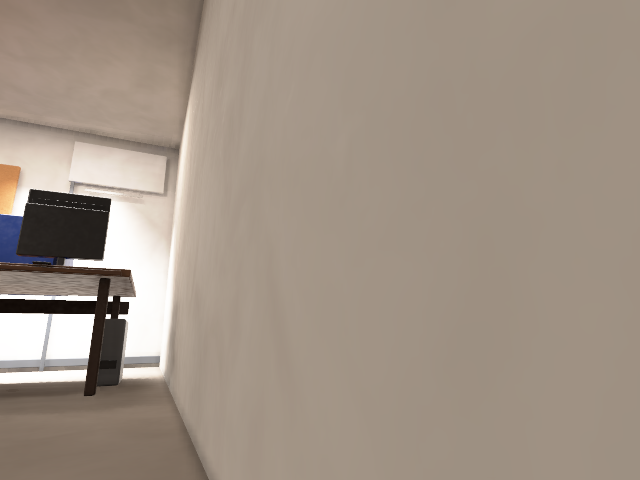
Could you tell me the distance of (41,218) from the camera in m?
2.956

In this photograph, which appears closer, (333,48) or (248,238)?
(333,48)

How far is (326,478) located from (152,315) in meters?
4.924

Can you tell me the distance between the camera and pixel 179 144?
5.242 m

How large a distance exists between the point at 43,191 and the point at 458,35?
364.2cm

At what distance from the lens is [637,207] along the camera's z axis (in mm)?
138

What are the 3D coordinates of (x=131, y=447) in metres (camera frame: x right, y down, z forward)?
(-0.577, 0.635, 1.144)

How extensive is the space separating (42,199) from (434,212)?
3.609 m

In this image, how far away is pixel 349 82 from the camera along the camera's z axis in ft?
1.226

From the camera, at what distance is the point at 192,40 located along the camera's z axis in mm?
3426

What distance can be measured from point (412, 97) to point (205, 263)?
115.9 centimetres

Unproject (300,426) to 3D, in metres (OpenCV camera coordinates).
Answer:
(-0.021, 0.203, 0.407)

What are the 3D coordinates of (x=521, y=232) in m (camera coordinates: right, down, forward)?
(0.097, -0.004, 0.181)

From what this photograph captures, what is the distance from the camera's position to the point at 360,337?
0.309 metres

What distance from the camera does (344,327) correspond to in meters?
0.336

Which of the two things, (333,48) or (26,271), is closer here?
(333,48)

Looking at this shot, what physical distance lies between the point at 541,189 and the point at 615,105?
42 mm

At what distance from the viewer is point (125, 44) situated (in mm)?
3462

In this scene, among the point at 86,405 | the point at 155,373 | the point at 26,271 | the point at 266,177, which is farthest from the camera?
the point at 155,373

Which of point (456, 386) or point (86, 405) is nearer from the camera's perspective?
point (456, 386)

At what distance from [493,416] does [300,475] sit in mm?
284

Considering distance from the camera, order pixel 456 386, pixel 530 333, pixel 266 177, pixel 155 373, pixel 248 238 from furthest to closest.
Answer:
pixel 155 373 > pixel 248 238 > pixel 266 177 > pixel 456 386 > pixel 530 333

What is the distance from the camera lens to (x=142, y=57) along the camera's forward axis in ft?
11.888
